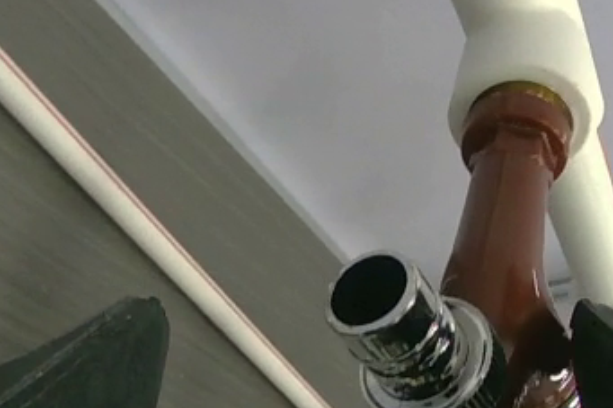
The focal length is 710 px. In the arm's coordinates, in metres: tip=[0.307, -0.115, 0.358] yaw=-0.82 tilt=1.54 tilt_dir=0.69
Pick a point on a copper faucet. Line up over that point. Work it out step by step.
Copper faucet: at (511, 250)
Going straight down, the gripper lands at: (366, 320)
Error right in the image ≈ 0.009 m
Error up in the image ≈ 0.014 m
Image right, in the arm's axes = (cos(yaw), sin(yaw)) = (cos(-0.82), sin(-0.82)) = (0.682, -0.731)
Image up, in the arm's axes = (-sin(yaw), cos(yaw)) = (0.731, 0.682)
Move = error right × image right + error up × image up = 0.009 × (0.682, -0.731) + 0.014 × (0.731, 0.682) = (0.016, 0.003) m
Goal = tip + move = (0.307, -0.115) + (0.016, 0.003) = (0.323, -0.112) m
Distance to move = √(0.016² + 0.003²) = 0.016 m
Already lined up (within 0.02 m)? 0.016 < 0.02, so yes
